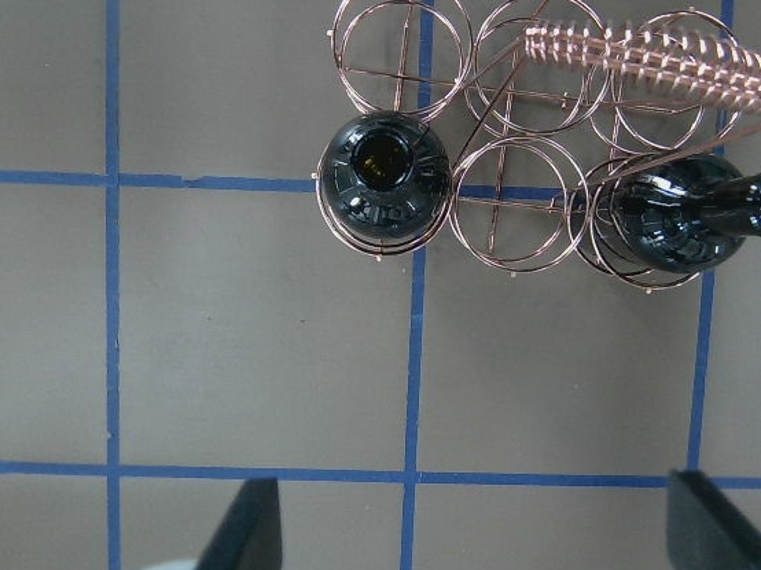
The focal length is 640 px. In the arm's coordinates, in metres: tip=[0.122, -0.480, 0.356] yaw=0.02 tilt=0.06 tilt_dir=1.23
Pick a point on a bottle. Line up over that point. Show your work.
Bottle: pixel (383, 171)
Where the gripper would land: (429, 307)
Error right in the image ≈ -0.025 m
Error up in the image ≈ 0.089 m
Image right, in the arm's axes = (cos(yaw), sin(yaw)) = (cos(0.02), sin(0.02)) = (1.000, 0.020)
Image up, in the arm's axes = (-sin(yaw), cos(yaw)) = (-0.020, 1.000)
Move = error right × image right + error up × image up = -0.025 × (1.000, 0.020) + 0.089 × (-0.020, 1.000) = (-0.027, 0.088) m
Goal = tip + move = (0.122, -0.480) + (-0.027, 0.088) = (0.095, -0.392) m
Length of the move = √((-0.027)² + 0.088²) = 0.092 m
Lined up before moving (within 0.02 m)? 0.092 ≥ 0.02, so no
